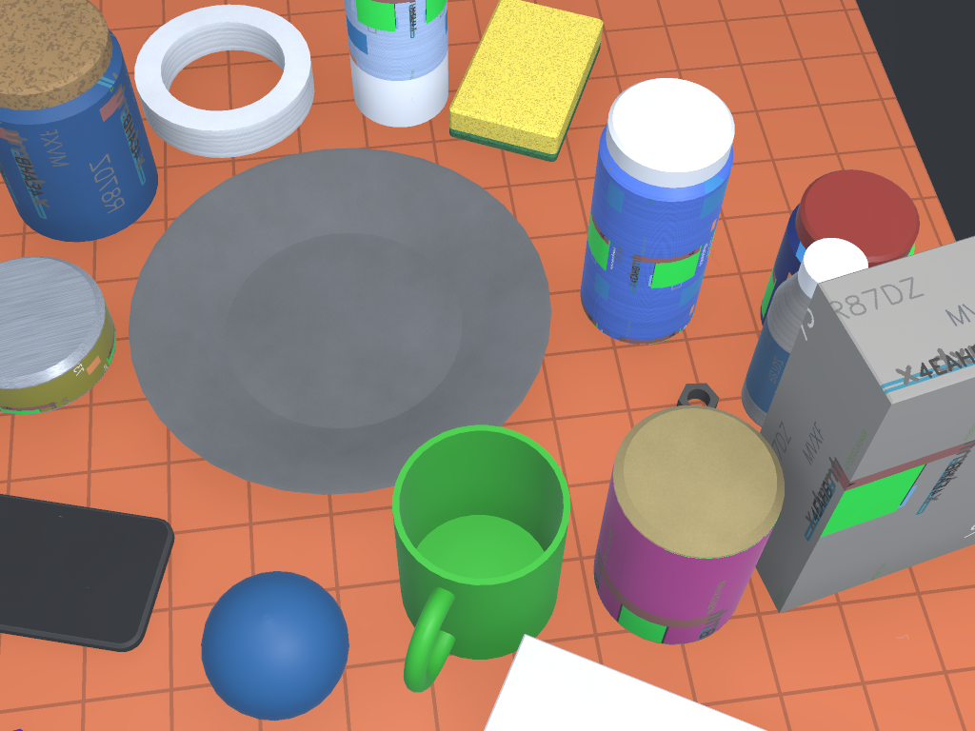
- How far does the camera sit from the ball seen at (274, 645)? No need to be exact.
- 567 mm
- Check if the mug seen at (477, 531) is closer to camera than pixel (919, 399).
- No
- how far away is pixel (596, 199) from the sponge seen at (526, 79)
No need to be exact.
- 176 mm
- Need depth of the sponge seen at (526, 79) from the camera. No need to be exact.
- 805 mm
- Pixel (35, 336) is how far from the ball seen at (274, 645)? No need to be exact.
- 231 mm
